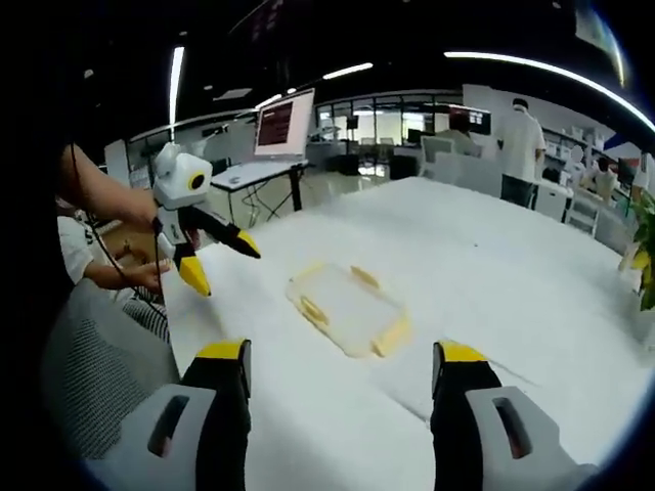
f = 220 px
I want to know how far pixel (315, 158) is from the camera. Approx. 4662 millimetres
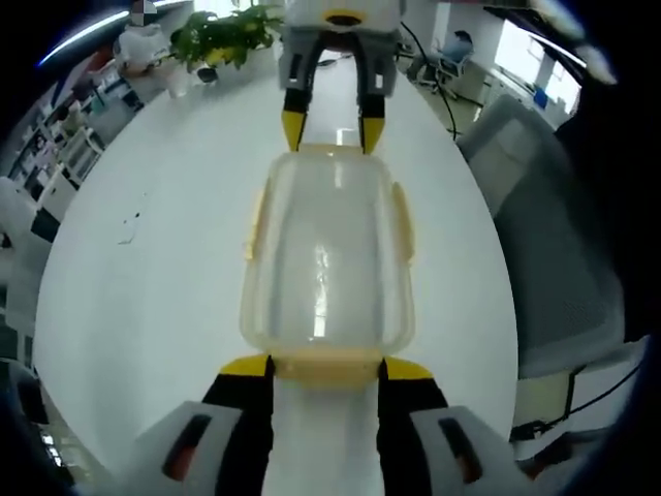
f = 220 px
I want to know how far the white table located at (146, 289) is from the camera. Approx. 215 millimetres
